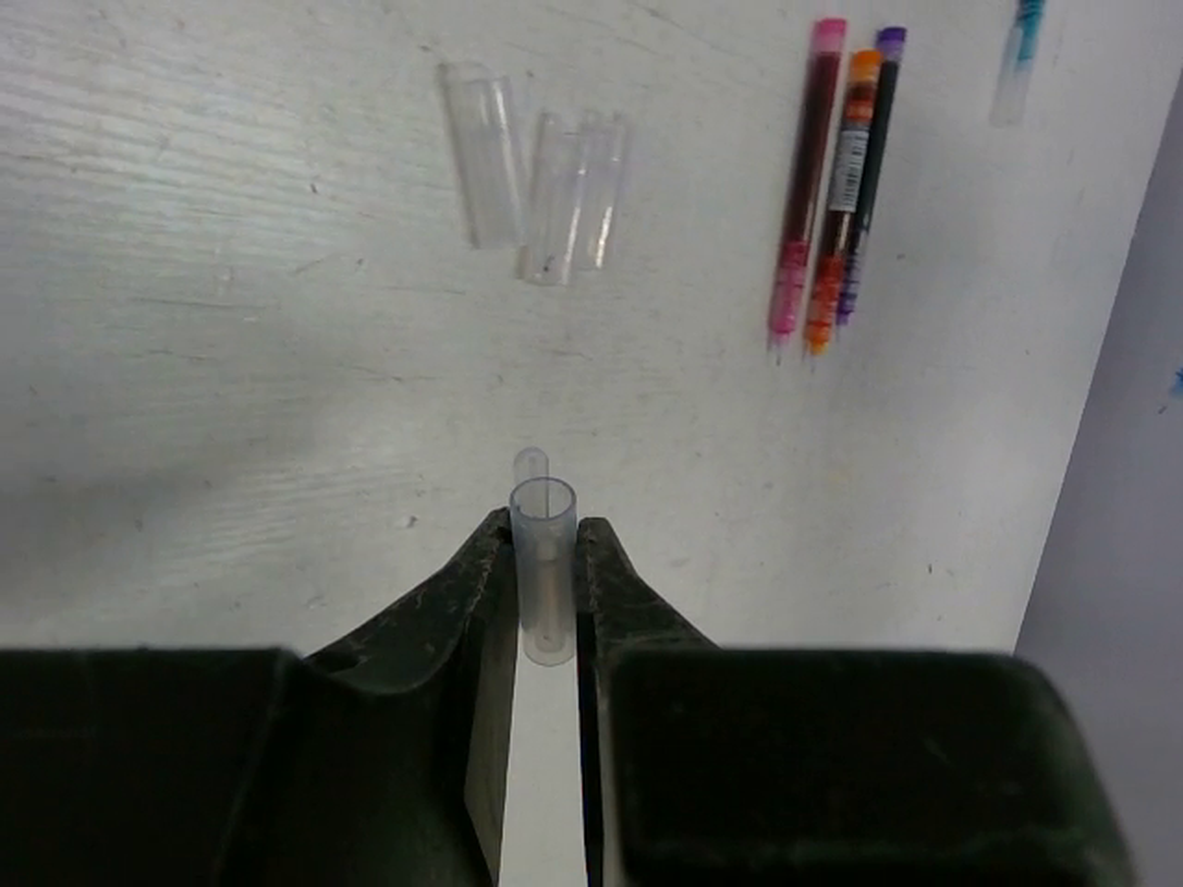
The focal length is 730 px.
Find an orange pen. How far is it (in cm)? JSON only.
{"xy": [864, 63], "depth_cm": 27.2}
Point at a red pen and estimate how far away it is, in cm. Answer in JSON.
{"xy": [827, 69], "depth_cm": 25.6}
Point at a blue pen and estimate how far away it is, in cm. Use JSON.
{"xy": [1000, 119], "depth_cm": 37.4}
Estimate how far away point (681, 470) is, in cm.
27.2
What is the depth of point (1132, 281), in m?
0.626
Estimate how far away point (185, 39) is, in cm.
13.4
